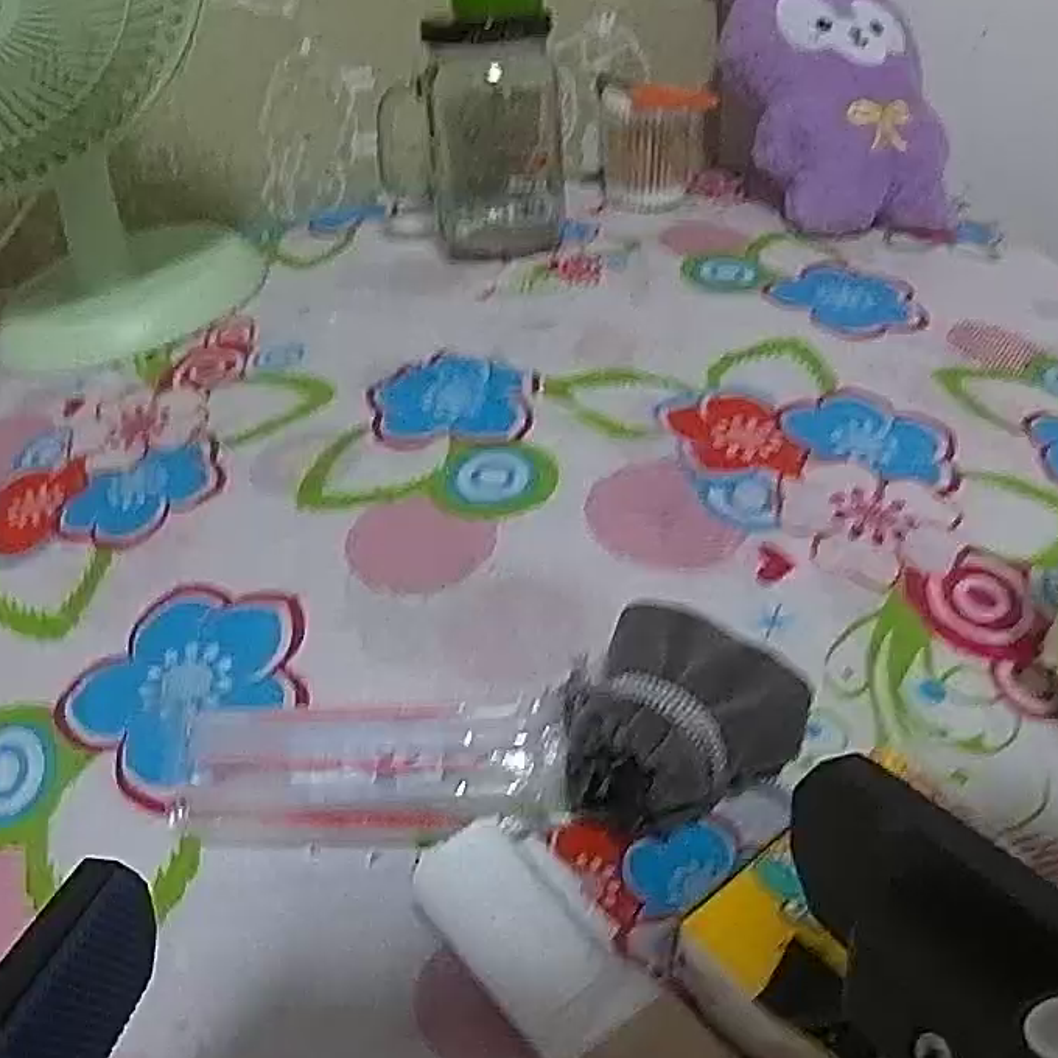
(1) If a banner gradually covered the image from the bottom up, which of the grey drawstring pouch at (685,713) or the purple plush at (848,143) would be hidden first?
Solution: the grey drawstring pouch
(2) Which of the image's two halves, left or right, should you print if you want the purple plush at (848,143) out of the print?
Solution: left
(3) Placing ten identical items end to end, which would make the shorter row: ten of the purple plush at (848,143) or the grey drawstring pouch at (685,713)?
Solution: the grey drawstring pouch
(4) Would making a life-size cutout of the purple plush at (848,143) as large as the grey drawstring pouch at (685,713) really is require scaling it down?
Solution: yes
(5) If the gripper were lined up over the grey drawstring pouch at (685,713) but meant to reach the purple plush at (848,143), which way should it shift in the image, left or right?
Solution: right
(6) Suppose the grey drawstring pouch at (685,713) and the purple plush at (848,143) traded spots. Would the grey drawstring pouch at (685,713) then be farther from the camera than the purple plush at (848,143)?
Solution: yes
